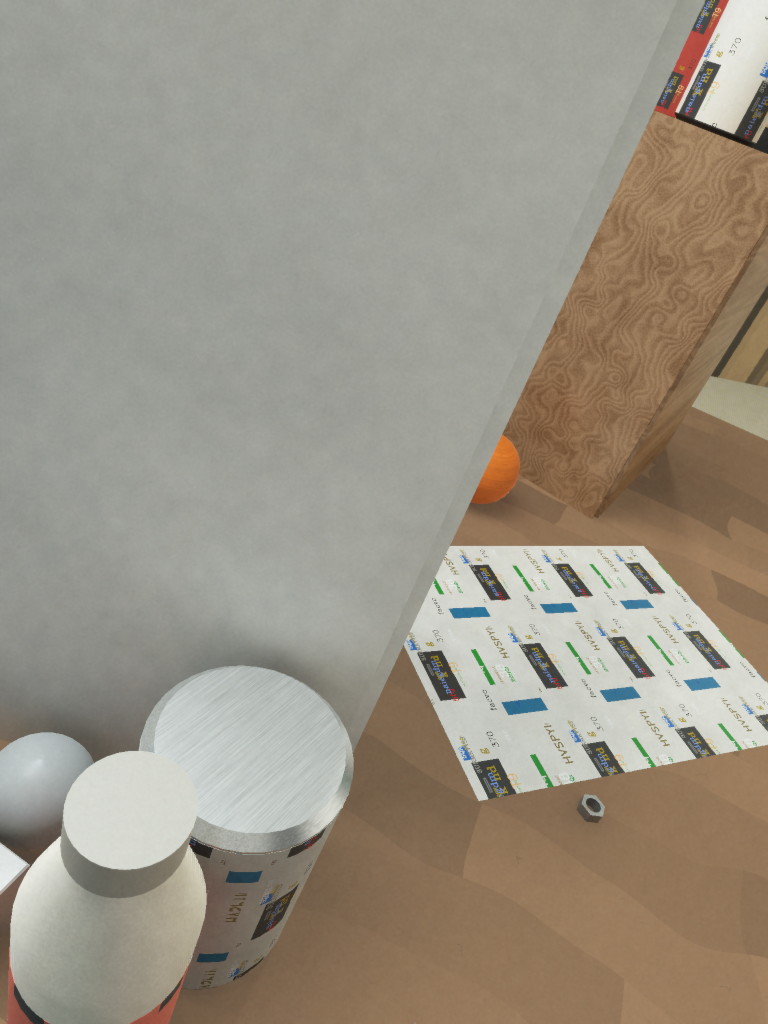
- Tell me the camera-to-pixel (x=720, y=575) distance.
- Roughly 67.3 cm from the viewpoint.
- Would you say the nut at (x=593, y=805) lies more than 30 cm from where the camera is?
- Yes.
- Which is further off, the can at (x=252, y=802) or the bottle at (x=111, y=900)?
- The can is more distant.
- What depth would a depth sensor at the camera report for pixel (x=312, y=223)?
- Depth: 19.5 cm.
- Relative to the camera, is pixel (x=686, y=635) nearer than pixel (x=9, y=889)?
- No.
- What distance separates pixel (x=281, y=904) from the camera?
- Estimated at 25.6 cm.
